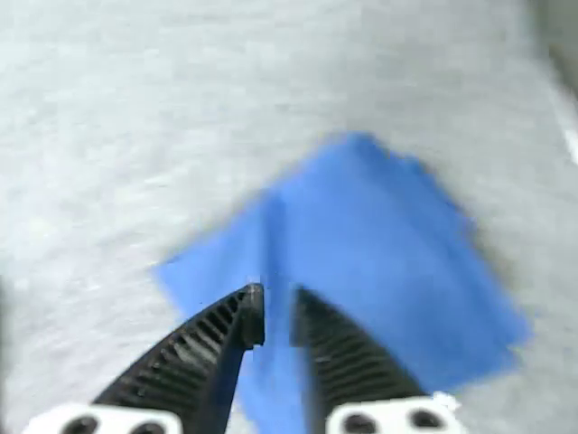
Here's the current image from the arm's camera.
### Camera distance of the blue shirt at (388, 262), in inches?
9.8 in

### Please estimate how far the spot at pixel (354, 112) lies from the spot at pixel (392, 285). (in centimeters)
10.6 cm

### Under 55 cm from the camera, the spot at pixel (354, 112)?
yes

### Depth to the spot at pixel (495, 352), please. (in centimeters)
25.3 cm

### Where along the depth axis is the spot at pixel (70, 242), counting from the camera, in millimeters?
255 mm

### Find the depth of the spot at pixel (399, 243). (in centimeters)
24.7 cm

